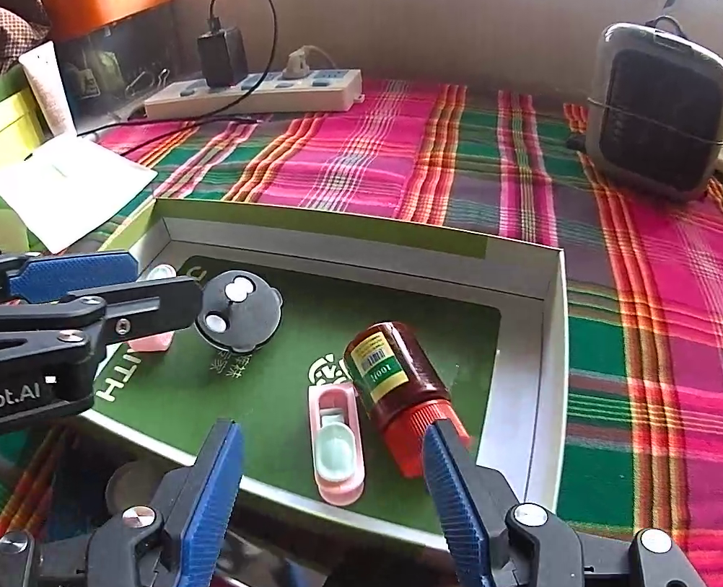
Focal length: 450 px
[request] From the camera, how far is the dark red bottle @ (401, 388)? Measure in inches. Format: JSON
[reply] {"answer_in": 6}
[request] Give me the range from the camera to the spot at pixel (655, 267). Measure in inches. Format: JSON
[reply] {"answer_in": 10}
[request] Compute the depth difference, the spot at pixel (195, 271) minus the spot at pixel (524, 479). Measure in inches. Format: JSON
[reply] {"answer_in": 4}
